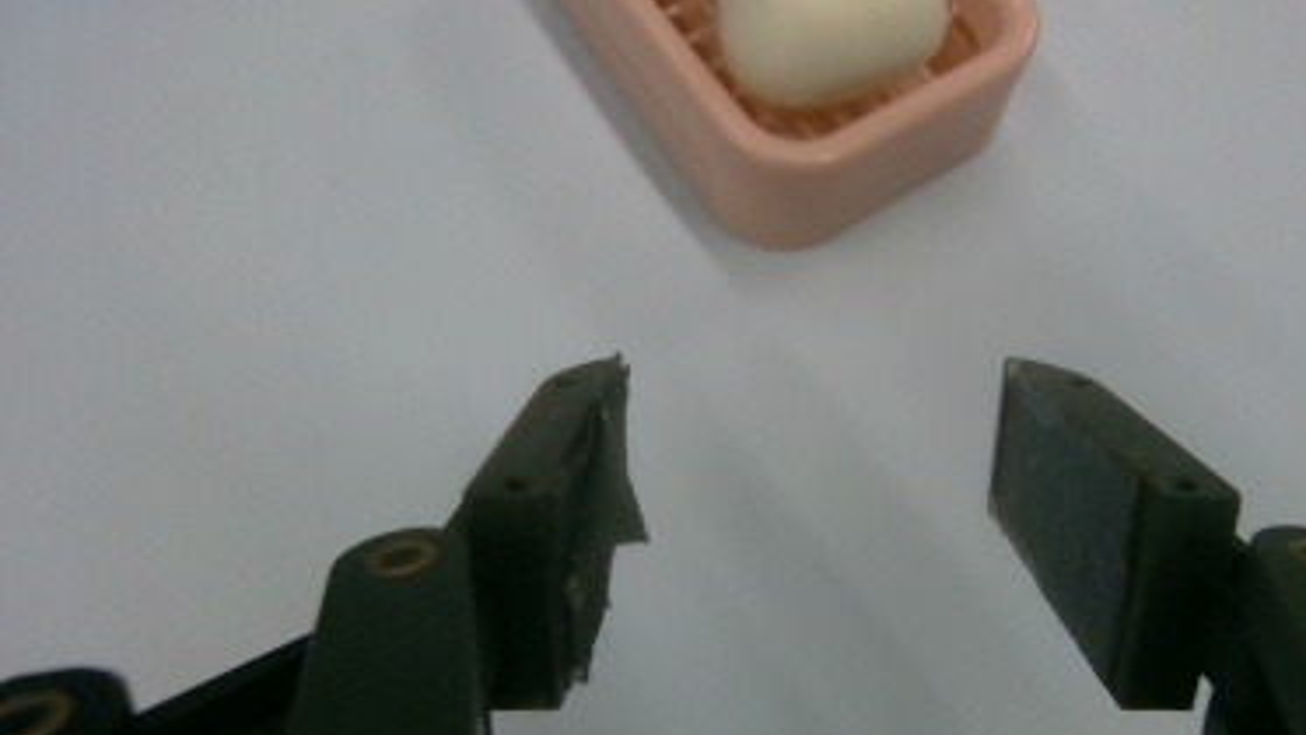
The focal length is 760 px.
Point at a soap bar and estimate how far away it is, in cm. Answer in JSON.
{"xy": [831, 8], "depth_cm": 16.0}
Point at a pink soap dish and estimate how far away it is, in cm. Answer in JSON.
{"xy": [789, 173], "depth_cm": 15.8}
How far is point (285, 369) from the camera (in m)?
0.171
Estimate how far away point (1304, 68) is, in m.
0.214
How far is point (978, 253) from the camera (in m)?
0.190
